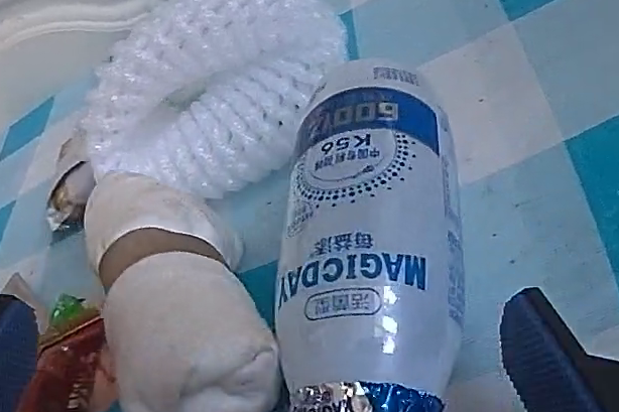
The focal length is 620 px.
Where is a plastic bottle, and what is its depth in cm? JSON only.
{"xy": [369, 275], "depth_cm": 12.1}
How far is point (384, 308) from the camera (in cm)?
11.7
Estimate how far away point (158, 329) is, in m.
0.13
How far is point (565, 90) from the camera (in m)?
0.16
